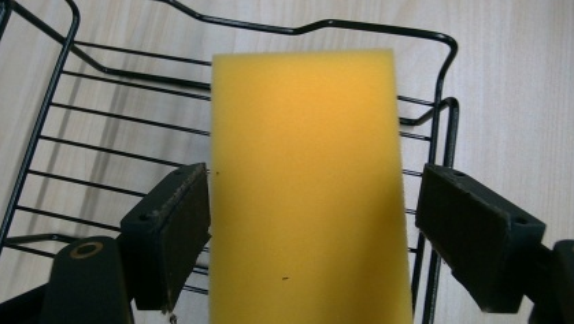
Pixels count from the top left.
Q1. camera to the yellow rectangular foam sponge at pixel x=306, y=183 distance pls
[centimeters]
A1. 10.5 cm

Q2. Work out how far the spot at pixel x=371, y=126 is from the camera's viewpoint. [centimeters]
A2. 10.7 cm

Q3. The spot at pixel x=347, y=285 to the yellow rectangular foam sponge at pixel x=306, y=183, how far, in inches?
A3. 1.4 in

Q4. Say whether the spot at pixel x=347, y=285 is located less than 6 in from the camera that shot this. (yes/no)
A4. yes

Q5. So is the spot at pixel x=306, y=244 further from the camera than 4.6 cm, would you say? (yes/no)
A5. yes

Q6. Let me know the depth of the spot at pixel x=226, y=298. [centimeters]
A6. 10.0 cm

